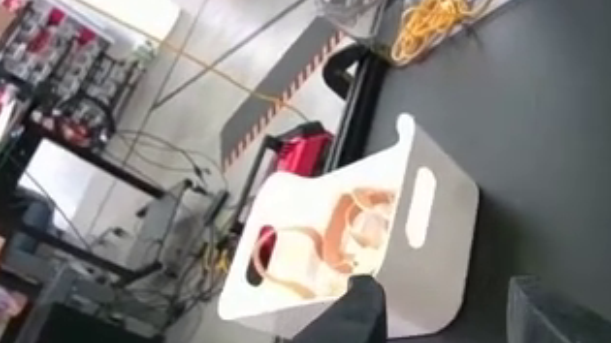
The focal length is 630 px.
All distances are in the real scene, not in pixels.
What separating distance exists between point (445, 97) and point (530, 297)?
488 millimetres

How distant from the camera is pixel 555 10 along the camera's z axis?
19.41 inches

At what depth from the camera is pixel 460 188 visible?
438 mm

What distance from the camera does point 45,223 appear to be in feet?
11.22

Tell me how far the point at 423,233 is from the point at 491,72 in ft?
0.63

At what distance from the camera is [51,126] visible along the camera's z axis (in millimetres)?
3298

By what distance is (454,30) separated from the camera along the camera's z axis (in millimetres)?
606

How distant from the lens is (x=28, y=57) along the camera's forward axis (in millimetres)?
5679

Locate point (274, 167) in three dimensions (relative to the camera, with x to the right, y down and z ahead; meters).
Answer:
(-0.087, -0.011, 1.988)

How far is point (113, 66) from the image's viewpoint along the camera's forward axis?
6077mm

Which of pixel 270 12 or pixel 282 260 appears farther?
pixel 270 12

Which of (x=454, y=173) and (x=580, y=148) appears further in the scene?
(x=454, y=173)

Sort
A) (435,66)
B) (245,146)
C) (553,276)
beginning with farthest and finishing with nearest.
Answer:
(245,146) > (435,66) > (553,276)

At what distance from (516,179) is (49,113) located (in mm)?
3109

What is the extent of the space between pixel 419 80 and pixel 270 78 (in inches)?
124.88

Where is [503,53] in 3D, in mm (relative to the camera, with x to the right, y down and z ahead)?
(170, -101, 523)

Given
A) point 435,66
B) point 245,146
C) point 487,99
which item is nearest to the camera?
point 487,99

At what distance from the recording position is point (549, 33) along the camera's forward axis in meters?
0.48

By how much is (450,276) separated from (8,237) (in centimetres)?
299.7

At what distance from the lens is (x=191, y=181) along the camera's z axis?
11.964 ft

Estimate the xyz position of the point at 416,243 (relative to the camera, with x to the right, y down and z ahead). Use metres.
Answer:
(0.071, 0.045, 0.391)

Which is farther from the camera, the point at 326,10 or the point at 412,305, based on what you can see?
the point at 326,10

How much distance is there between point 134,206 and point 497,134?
12.181ft
